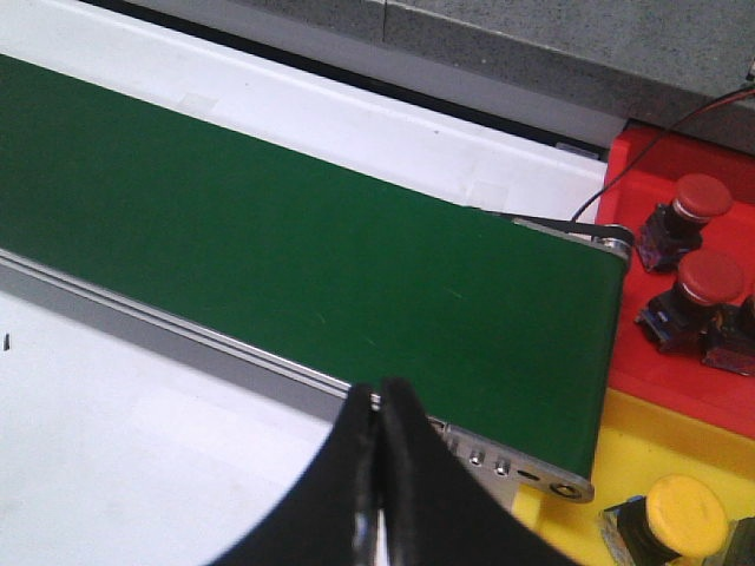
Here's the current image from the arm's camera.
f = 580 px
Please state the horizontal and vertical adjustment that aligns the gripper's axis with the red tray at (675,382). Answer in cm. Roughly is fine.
Go 20 centimetres right and 14 centimetres down.
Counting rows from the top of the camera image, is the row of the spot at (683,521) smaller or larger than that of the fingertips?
The row number is larger for the spot at (683,521).
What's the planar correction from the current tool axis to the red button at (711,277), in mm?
You'd move 202 millimetres right and 59 millimetres down.
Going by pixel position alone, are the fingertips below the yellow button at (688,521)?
No.
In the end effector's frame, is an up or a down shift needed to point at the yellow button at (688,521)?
It's down.
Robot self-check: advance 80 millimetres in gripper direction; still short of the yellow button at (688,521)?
yes
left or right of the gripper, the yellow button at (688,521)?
Right, I think.
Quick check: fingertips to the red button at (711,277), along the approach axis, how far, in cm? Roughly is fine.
Still 24 centimetres.
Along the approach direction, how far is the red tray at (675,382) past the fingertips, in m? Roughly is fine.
Close to 0.25 metres.
